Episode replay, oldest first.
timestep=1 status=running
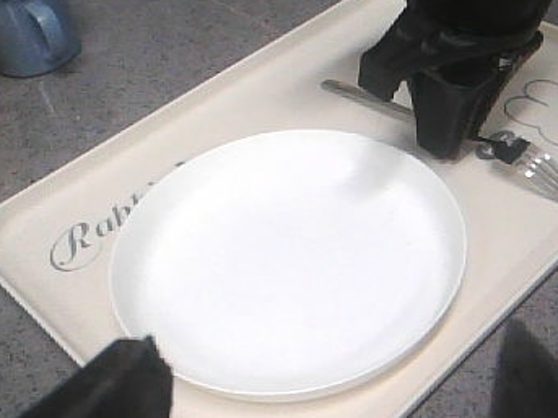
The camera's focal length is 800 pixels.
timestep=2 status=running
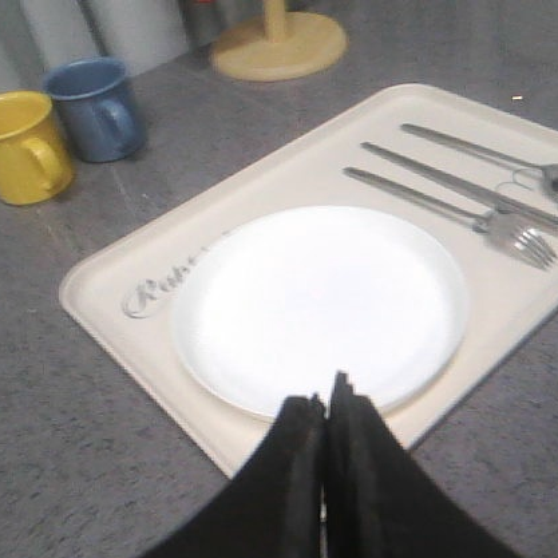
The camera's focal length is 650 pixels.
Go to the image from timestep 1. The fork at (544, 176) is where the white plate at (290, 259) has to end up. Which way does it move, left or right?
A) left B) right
B
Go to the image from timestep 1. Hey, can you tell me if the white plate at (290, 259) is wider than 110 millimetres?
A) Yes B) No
A
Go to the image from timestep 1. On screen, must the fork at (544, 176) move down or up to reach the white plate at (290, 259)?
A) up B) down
B
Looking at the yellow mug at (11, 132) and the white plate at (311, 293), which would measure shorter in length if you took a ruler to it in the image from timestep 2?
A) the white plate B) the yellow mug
B
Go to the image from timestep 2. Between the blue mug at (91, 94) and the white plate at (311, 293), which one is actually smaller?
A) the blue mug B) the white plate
A
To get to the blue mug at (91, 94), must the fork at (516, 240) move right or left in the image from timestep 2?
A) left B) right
A
